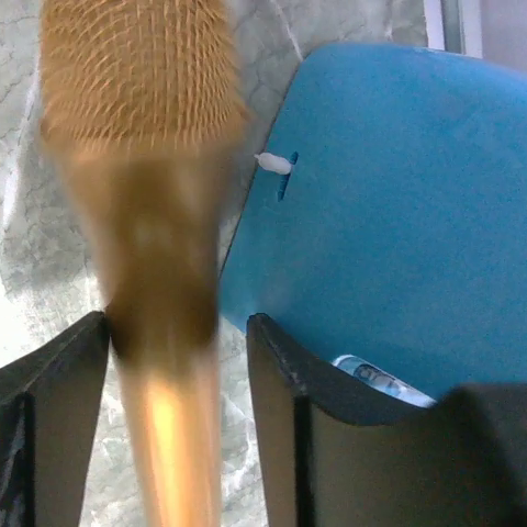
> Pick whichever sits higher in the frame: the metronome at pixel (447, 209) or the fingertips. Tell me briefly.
The metronome at pixel (447, 209) is higher in the frame.
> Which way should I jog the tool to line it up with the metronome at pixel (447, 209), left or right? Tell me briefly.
From what I can see, right.
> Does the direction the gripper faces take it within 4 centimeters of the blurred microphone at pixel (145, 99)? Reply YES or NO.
NO
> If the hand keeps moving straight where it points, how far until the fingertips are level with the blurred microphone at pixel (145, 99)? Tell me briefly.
Something like 2.7 centimeters.
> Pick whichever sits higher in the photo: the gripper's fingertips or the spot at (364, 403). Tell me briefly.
The gripper's fingertips are higher in the photo.
